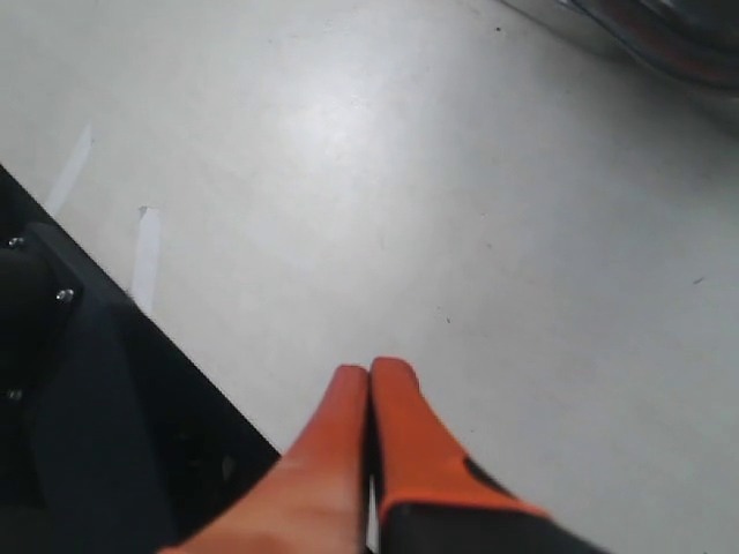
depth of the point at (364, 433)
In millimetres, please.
92 millimeters.
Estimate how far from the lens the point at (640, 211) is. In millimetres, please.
220 millimeters.
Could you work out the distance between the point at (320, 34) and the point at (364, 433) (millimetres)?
281 millimeters.
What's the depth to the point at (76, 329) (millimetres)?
349 millimeters.
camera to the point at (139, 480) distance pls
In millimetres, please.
325 millimeters.
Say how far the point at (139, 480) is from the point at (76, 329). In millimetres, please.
98 millimeters.
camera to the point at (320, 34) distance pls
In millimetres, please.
326 millimeters.
